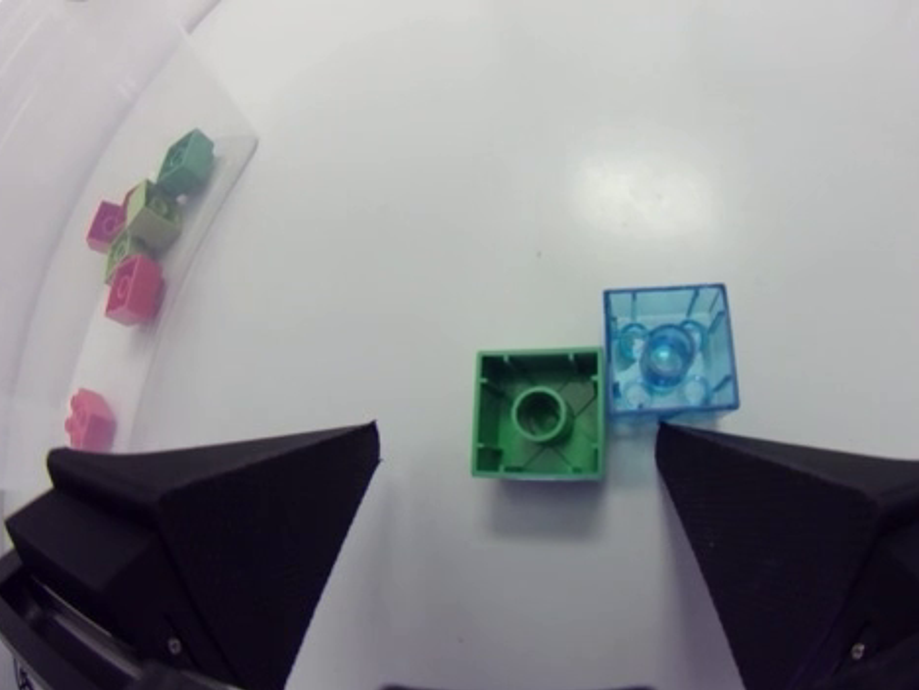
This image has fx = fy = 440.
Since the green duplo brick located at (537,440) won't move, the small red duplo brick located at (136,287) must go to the right in the image to meet it.
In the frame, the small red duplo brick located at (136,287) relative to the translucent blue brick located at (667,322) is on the left.
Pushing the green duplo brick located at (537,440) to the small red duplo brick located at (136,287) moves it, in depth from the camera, farther
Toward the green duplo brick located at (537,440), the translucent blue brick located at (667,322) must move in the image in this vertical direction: down.
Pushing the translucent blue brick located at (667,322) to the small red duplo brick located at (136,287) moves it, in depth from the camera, farther
